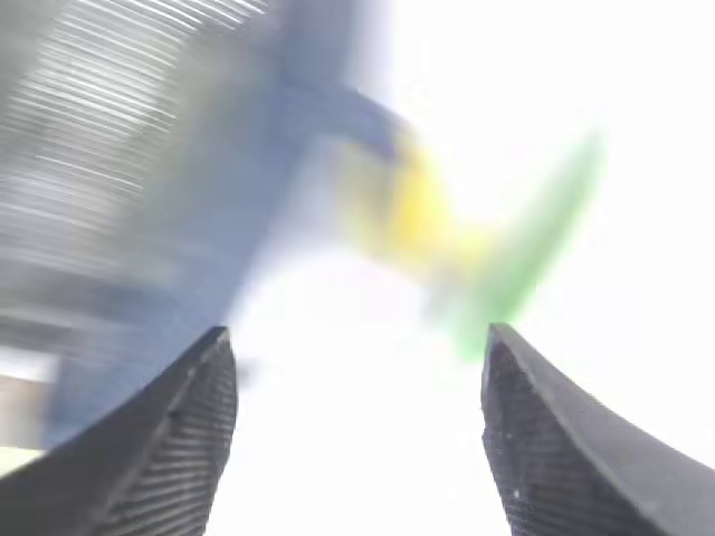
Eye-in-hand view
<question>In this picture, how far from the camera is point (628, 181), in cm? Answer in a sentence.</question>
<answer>In camera coordinates, point (628, 181) has a depth of 29.5 centimetres.</answer>
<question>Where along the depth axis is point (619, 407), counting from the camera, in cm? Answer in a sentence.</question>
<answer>Point (619, 407) is at a depth of 28.1 centimetres.</answer>
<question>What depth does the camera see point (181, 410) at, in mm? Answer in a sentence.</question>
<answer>The camera sees point (181, 410) at a depth of 89 millimetres.</answer>
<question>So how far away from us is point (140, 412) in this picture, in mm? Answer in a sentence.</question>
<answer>Seen from the camera, point (140, 412) lies at a depth of 85 millimetres.</answer>
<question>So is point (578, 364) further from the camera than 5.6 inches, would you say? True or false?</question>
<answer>true</answer>
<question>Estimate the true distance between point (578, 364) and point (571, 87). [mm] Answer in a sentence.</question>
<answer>The distance separating point (578, 364) and point (571, 87) is roughly 156 millimetres.</answer>
